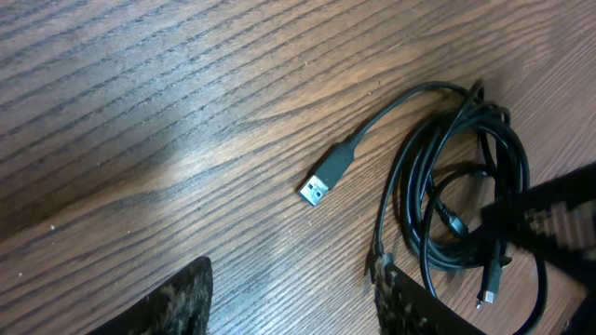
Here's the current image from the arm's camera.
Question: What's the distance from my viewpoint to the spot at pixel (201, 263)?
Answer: 8.6 centimeters.

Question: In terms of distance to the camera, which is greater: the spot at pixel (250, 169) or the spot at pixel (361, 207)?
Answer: The spot at pixel (361, 207).

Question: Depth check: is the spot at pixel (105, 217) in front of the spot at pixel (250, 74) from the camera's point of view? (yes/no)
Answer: Yes.

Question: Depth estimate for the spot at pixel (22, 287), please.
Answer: 11.3 centimeters.

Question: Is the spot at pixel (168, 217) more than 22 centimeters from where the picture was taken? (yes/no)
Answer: No.

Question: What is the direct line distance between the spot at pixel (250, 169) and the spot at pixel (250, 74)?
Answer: 4.7 centimeters.

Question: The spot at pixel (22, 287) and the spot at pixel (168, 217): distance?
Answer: 5.5 centimeters.

